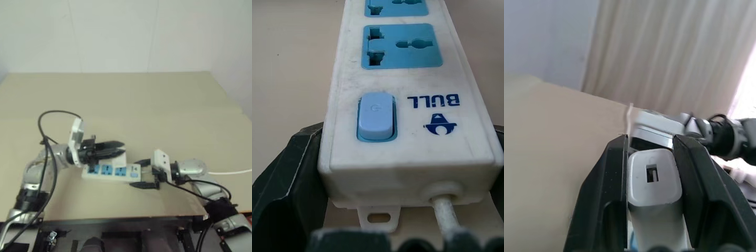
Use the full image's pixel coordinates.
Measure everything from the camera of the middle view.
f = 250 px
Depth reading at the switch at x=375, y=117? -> Approximately 7.6 cm
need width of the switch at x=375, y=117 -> Approximately 1.1 cm
